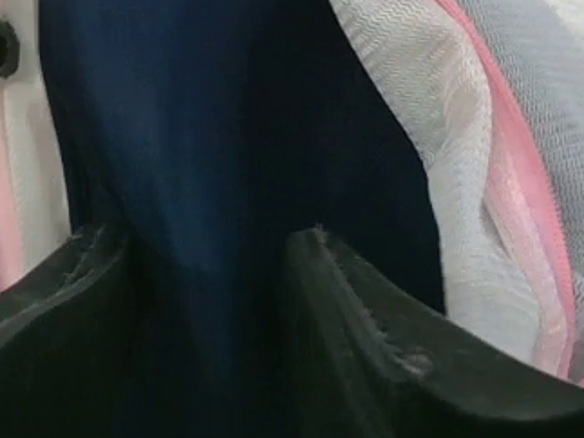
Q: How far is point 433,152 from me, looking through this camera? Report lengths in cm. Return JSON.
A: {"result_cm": 16.6}
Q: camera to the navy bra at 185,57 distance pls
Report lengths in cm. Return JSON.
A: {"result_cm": 15.2}
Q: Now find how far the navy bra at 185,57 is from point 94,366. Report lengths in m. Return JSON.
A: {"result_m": 0.065}
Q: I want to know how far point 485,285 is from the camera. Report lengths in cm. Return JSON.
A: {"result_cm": 15.8}
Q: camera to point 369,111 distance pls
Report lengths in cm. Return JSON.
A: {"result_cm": 17.3}
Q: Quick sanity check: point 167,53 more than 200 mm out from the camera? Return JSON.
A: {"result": false}
